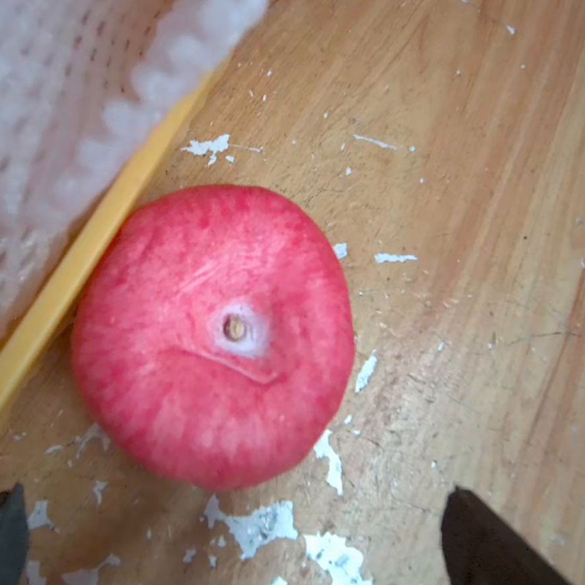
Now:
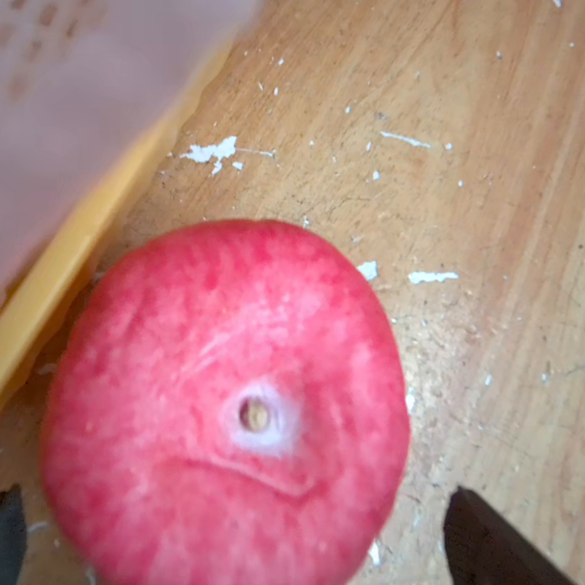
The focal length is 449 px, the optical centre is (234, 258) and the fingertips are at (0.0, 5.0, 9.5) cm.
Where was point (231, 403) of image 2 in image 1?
[217, 315]
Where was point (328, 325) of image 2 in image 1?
[291, 259]
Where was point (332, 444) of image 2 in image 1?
[292, 347]
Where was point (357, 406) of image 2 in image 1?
[311, 319]
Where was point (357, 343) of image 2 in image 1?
[312, 273]
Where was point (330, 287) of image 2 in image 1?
[292, 232]
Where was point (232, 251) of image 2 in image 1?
[220, 202]
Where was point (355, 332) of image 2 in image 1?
[311, 265]
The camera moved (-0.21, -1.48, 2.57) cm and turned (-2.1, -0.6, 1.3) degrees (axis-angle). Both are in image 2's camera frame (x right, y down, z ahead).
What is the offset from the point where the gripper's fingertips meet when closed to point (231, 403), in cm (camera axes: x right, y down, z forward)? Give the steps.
In image 1: (217, 315)
Lens distortion: small
With the camera's turn undone = (217, 315) rotated by (2.1, 0.6, -1.3) degrees = (223, 299)
Disparity in y = 299 − 403 = -104 px
Pixels from centre = 299 − 258 = 41 px
Depth = (focal length × move down − pixels from centre × move ahead) ÷ disparity = (449 × (-1.48) − 41 × 2.57) ÷ (-104) = (-664.52 − 105.37) ÷ (-104) = -769.89 ÷ (-104) = 7.4 cm
Right of the camera ≈ 0.0 cm
Down from the camera ≈ 2.2 cm
Offset = (right, down, depth) − fingertips = (0.0, 2.2, 7.4) − (0.0, 5.0, 9.5) = (0.0, -2.8, -2.1) cm
Between the fingers? no
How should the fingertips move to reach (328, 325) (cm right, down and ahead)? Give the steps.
In image 1: (291, 259)
Lens distortion: small
With the camera's turn undone = (291, 259) rotated by (2.1, 0.6, -1.3) degrees = (296, 241)
Disparity in y = 241 − 325 = -84 px
Pixels from centre = 241 − 258 = -17 px
Depth = (focal length × move down − pixels from centre × move ahead) ÷ disparity = (449 × (-1.48) − (-17) × 2.57) ÷ (-84) = (-664.52 − (-43.69)) ÷ (-84) = -620.83 ÷ (-84) = 7.4 cm
Right of the camera = (x − centre x) × depth ÷ focal length = (328 − 234) × 7.4 ÷ 449 = 1.5 cm
Down from the camera = (y − centre y) × depth ÷ focal length = (325 − 258) × 7.4 ÷ 449 = 1.1 cm
Offset = (right, down, depth) − fingertips = (1.5, 1.1, 7.4) − (0.0, 5.0, 9.5) = (1.5, -3.9, -2.1) cm
Between the fingers? no
